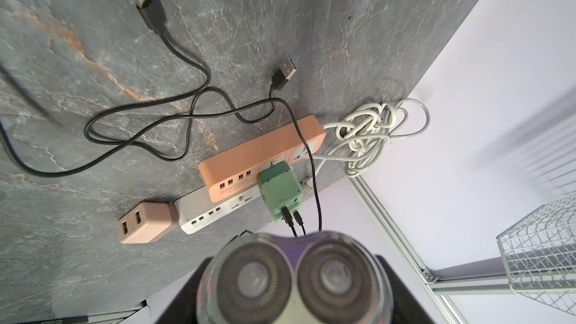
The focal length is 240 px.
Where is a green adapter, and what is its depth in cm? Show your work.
Position in the image: (277, 180)
Edge pixels: (268, 168), (292, 212)
Size in pixels = sqrt((292 - 268)^2 + (212 - 168)^2) = 50 px
True size: about 6.1 cm
Depth = focal length * true size / size in pixels = 240 * 6.1 / 50 = 29.3 cm
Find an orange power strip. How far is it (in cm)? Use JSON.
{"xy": [229, 171], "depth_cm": 26.1}
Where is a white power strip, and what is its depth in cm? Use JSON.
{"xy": [199, 211], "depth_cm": 29.5}
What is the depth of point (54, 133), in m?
0.15
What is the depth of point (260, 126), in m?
0.28
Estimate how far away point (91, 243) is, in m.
0.27
